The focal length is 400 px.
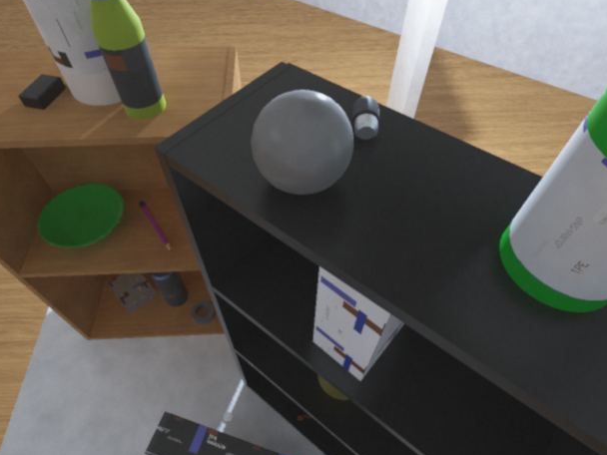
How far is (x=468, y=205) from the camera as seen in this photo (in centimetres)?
27.6

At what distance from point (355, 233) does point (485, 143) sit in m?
2.495

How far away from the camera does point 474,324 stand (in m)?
0.224

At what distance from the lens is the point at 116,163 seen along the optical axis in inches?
27.64

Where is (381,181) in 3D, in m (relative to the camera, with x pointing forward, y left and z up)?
(0.289, -0.056, 0.033)

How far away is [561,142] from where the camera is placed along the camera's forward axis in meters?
2.464

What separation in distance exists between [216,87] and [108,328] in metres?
0.646

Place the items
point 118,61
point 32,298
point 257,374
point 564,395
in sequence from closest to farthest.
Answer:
point 564,395, point 118,61, point 257,374, point 32,298

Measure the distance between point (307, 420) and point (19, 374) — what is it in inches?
56.24

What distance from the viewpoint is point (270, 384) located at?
813mm

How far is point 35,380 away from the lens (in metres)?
0.821

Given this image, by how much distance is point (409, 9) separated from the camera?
176.1 cm

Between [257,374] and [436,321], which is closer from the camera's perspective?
[436,321]

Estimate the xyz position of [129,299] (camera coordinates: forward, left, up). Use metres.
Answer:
(0.894, 0.393, -0.164)

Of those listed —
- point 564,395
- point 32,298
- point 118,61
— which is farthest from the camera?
point 32,298

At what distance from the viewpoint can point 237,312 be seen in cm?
57.5

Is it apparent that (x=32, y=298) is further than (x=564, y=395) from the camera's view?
Yes

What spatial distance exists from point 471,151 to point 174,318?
2.531 ft

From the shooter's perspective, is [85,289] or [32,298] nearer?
[85,289]

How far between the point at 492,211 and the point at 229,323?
1.341 ft

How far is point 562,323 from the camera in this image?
0.738ft

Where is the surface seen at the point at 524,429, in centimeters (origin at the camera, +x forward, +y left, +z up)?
(38.5, -21.2, -19.4)

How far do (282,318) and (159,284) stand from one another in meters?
0.470
